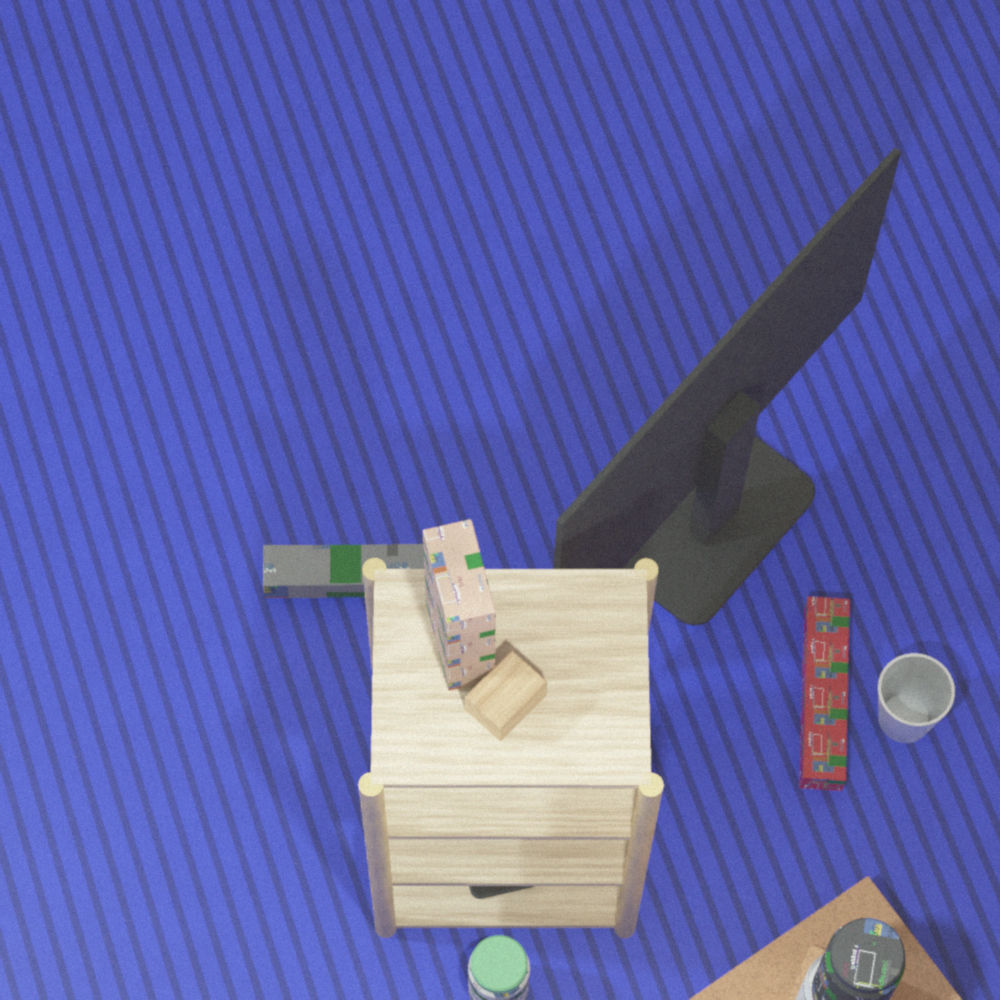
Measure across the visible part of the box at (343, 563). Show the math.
Real size ≈ 5.5 cm
Endpoints: (343, 545), (343, 597)
Apparent size = 597 − 545 = 52 px
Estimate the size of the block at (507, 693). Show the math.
Real size ≈ 6.6 cm
Endpoints: (479, 722), (532, 669)
Apparent size = √((532 − 479)² + (722 − 669)²) = 75 px
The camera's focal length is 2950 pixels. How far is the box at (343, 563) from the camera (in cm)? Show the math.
Depth = focal length × real size ÷ apparent size = 2950 × 5.5 ÷ 52 = 312.0 cm
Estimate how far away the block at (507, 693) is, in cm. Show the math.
Depth = focal length × real size ÷ apparent size = 2950 × 6.6 ÷ 75 = 259.6 cm
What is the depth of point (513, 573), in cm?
264.5
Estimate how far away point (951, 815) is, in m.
3.063
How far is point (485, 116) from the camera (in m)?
3.385
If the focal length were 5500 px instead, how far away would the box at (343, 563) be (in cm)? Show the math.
Depth = focal length × real size ÷ apparent size = 5500 × 5.5 ÷ 52 = 581.7 cm
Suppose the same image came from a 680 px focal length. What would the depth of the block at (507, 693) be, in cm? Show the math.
Depth = focal length × real size ÷ apparent size = 680 × 6.6 ÷ 75 = 59.8 cm
